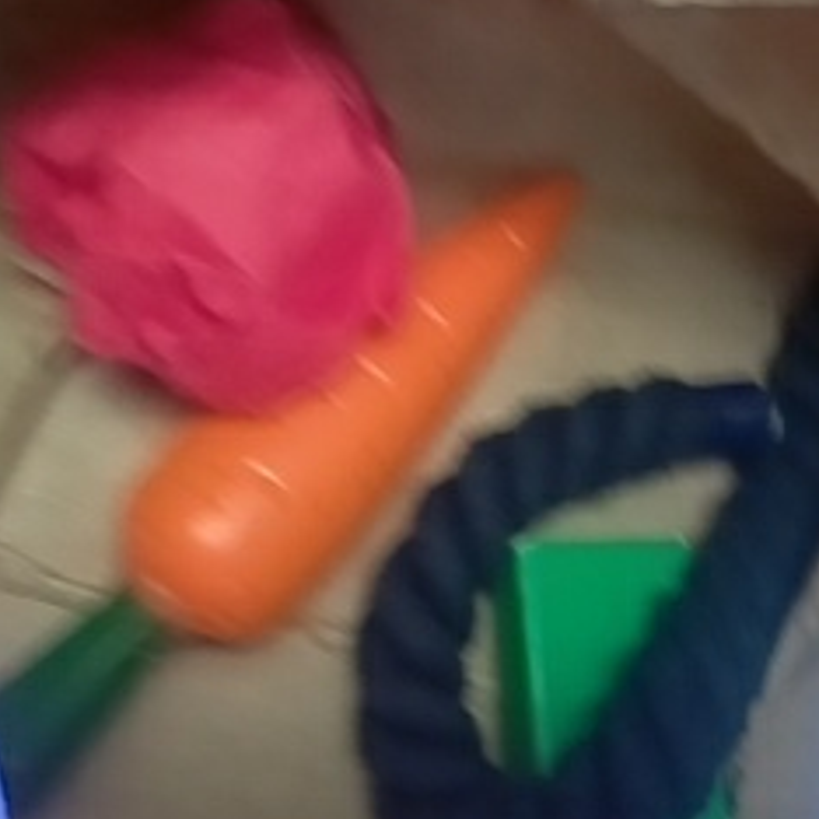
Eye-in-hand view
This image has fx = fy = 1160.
1. Does the red paper at x=208, y=187 stretch wider than 7 cm?
Nope.
2. Which is farther from the spot the photo was taken from, the red paper at x=208, y=187 or the green block at x=575, y=610?
green block
